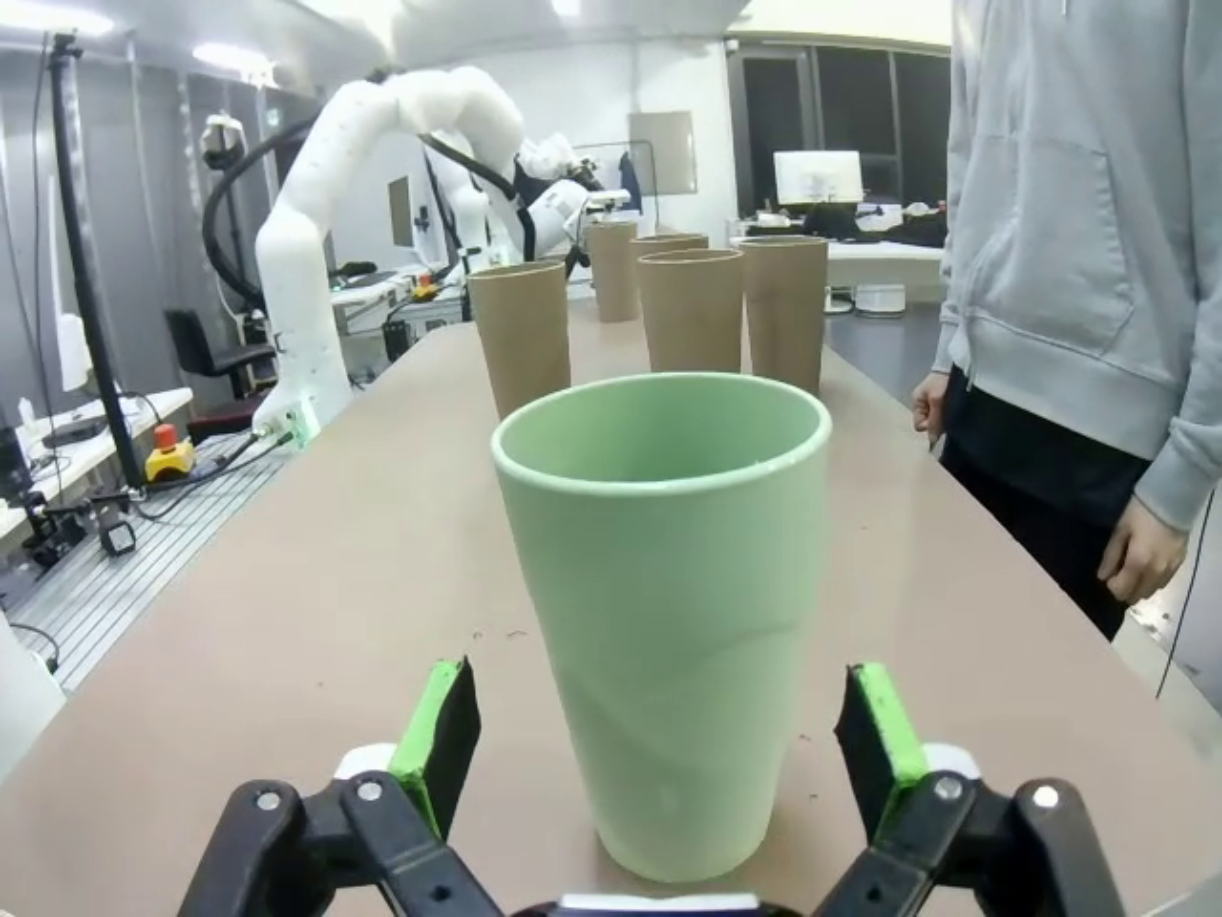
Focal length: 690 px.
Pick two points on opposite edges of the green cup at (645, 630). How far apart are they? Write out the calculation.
Physical size ≈ 6.7 cm
Endpoints: (549, 656), (815, 587)
Size in pixels = √((815 − 549)² + (656 − 587)²) = 275 px
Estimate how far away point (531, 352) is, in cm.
58.0
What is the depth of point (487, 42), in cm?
489.9
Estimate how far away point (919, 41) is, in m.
4.78
